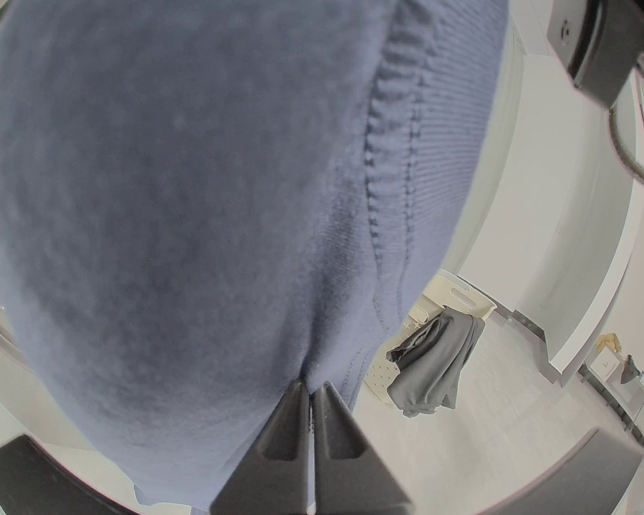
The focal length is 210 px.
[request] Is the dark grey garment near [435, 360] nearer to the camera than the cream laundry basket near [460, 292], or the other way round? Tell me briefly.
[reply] Should be the dark grey garment.
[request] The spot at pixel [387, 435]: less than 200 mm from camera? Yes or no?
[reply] no
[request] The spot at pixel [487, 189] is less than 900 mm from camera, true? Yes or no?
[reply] no
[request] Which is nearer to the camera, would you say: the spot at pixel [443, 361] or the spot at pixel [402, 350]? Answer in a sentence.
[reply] Pretty sure it's the spot at pixel [443, 361].
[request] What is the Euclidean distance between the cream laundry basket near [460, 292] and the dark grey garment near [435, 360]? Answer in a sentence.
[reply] The distance is about 435 mm.
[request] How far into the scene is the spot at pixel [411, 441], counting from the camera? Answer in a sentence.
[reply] The spot at pixel [411, 441] sits about 421 mm away.
